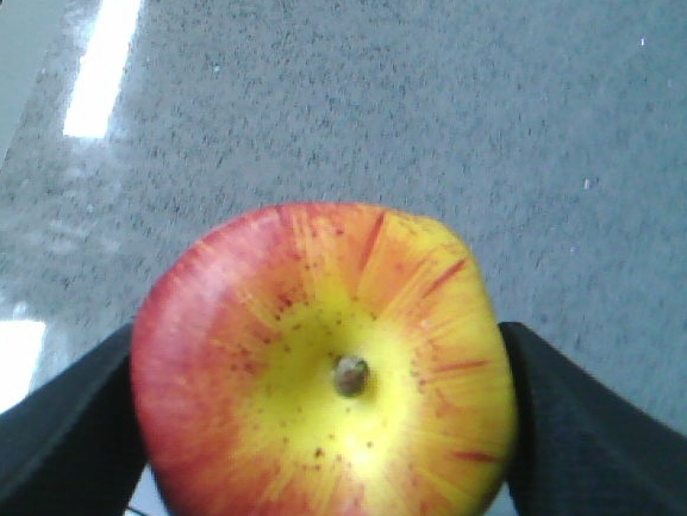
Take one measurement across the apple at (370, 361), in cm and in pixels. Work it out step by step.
Actual size: about 5.9 cm
Edge pixels: (131, 361), (507, 361)
Apparent size = 507 - 131 = 376 px
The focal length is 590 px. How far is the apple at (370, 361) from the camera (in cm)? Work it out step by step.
Distance from the camera = focal length * actual size / apparent size = 590 * 5.9 / 376 = 9.3 cm
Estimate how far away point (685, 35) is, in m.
0.497
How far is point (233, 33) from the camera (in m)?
0.462
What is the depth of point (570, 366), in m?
0.096
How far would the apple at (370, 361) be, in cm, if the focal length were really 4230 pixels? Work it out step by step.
Distance from the camera = focal length * actual size / apparent size = 4230 * 5.9 / 376 = 66.4 cm
